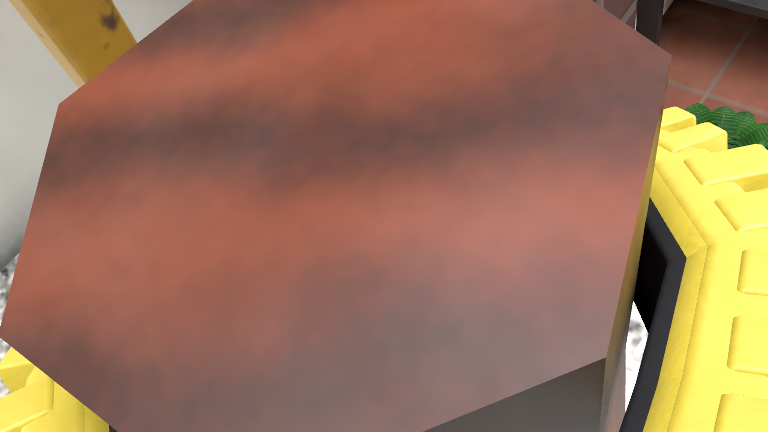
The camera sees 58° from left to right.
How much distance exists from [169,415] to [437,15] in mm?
56

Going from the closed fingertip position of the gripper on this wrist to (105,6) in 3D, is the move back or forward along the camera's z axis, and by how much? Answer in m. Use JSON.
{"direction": "forward", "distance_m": 0.063}

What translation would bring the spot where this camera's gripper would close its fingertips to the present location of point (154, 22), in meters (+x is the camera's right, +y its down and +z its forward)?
(-0.182, -0.153, 0.396)

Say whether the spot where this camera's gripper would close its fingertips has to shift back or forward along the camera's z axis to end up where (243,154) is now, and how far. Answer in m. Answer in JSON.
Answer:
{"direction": "back", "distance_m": 0.058}

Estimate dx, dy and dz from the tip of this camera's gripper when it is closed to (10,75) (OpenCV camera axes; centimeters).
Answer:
(-25.7, -9.7, 32.7)

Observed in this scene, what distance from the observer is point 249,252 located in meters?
0.074

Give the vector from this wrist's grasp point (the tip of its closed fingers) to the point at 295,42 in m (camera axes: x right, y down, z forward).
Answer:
(-0.015, -0.025, -0.049)

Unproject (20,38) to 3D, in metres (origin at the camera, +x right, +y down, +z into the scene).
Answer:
(-0.244, -0.119, 0.462)

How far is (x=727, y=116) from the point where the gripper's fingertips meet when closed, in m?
1.074

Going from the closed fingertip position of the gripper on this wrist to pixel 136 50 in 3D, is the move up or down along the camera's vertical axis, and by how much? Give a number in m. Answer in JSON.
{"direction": "up", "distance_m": 0.026}

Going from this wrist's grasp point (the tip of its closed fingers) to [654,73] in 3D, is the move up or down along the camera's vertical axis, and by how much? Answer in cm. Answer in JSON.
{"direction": "up", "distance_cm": 1.7}

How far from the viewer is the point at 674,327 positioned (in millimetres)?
79

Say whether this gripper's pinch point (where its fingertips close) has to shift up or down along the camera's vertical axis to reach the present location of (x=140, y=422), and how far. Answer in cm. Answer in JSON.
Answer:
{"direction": "down", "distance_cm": 1.8}

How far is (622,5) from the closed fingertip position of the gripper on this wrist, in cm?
44.3

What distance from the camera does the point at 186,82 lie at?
9.2cm

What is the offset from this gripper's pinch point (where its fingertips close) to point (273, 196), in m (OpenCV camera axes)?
(-0.016, -0.004, -0.063)

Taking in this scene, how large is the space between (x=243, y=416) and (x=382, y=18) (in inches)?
2.08

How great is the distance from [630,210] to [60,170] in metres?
0.069

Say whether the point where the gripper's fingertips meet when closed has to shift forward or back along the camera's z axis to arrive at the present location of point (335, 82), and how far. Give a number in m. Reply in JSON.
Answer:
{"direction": "back", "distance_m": 0.055}

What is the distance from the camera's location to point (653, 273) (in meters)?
0.100
